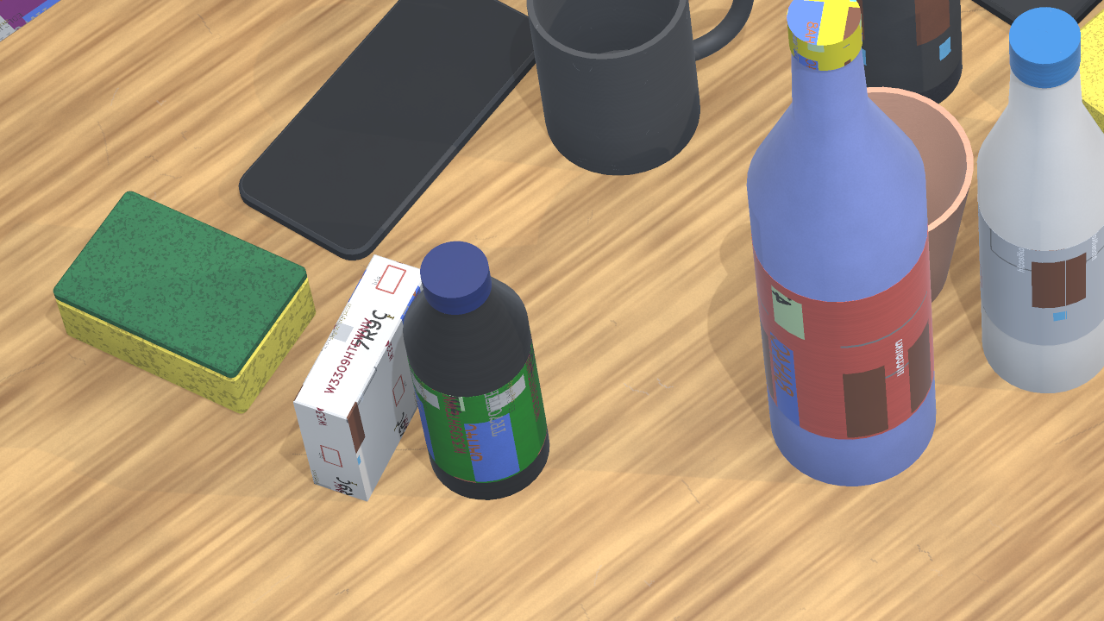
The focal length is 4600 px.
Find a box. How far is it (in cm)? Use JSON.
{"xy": [361, 384], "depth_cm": 205.8}
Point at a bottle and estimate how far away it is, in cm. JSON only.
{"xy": [842, 265], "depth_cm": 194.1}
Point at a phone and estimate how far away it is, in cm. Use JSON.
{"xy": [390, 121], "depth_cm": 221.7}
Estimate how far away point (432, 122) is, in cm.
221.4
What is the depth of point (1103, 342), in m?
2.094
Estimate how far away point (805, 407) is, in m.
2.043
